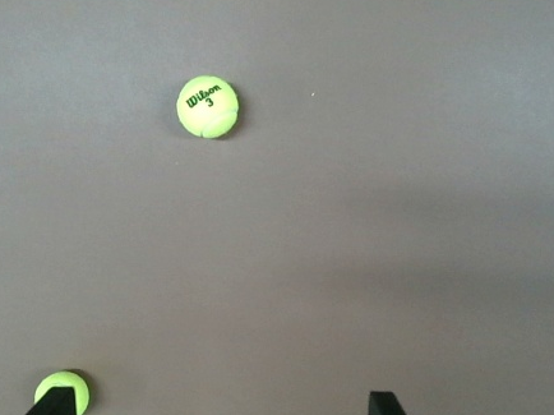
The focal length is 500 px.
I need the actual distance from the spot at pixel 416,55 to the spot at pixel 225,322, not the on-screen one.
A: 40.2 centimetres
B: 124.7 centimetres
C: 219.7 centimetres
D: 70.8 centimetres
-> A
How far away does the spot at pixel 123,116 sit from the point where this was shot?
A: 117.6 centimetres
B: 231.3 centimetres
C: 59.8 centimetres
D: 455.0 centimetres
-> C
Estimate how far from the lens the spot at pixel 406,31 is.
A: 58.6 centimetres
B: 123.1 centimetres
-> A
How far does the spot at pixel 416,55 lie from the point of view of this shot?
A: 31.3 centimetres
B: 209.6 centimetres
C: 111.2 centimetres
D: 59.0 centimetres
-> D
